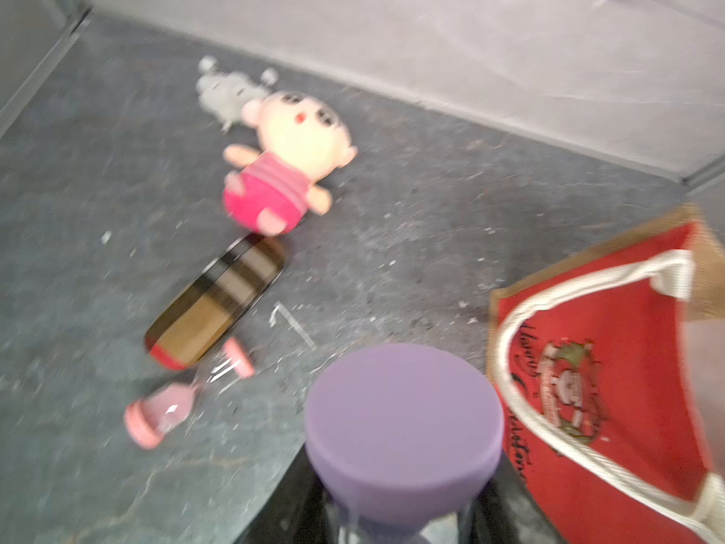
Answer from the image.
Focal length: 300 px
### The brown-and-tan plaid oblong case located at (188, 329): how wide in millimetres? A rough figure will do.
59 mm

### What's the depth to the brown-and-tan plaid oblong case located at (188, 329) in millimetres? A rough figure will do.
301 mm

